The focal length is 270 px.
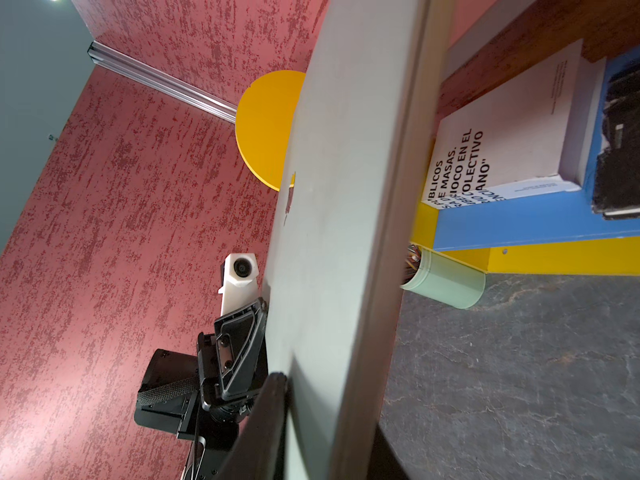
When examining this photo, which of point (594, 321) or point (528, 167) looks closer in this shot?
point (528, 167)

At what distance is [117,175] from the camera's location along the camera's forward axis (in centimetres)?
62.5

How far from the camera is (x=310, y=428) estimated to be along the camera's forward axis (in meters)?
0.068

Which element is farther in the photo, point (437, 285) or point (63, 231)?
point (63, 231)

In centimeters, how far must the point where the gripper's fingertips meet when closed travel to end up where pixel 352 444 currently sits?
4.2

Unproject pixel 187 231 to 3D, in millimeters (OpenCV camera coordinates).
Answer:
(-338, -21, 666)

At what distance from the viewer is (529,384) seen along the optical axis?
0.435 m

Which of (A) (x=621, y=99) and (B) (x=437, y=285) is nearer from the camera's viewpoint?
(A) (x=621, y=99)

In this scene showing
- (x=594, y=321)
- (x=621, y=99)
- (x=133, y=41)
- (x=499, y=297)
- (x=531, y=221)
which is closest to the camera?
(x=621, y=99)

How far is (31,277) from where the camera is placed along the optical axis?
0.553m

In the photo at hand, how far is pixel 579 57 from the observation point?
308 millimetres

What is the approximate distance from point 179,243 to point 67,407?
39.0 centimetres

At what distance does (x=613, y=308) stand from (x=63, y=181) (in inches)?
40.15

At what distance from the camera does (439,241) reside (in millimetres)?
496

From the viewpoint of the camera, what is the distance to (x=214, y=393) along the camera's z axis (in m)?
0.238

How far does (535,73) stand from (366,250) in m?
0.448

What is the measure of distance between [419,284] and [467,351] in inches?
6.40

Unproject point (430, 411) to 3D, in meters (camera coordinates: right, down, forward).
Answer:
(0.232, 0.336, 0.585)

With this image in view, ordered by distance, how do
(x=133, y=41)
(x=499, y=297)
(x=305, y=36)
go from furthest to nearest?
(x=133, y=41)
(x=499, y=297)
(x=305, y=36)

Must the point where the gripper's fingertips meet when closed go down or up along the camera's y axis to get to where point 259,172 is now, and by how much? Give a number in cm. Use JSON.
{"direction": "up", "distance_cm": 14.8}

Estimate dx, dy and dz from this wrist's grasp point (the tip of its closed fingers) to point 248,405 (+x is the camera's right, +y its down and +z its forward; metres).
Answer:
(-0.070, 0.108, 0.178)

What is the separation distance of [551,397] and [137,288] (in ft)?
2.621

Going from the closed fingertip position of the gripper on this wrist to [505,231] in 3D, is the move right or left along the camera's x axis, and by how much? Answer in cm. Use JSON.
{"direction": "right", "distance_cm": 25.8}

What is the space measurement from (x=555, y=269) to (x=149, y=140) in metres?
0.875

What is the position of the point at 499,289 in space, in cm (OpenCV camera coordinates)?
(33.6, 8.7, 52.4)

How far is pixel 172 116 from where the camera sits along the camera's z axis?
2.231ft

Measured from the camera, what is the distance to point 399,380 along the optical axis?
0.699 m
